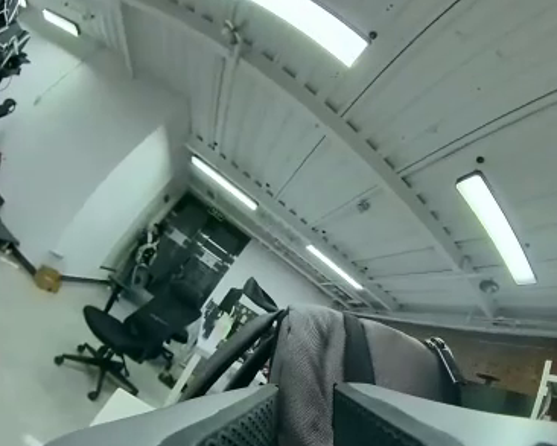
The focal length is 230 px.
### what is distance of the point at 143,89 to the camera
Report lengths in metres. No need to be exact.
Roughly 2.99 metres from the viewpoint.

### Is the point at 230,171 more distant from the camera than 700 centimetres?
no

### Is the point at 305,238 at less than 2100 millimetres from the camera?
no

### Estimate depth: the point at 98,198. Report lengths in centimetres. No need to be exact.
About 264 centimetres.

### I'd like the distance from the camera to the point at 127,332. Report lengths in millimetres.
I'd estimate 1605 millimetres.

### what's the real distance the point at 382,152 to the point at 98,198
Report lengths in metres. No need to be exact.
Close to 3.30 metres.

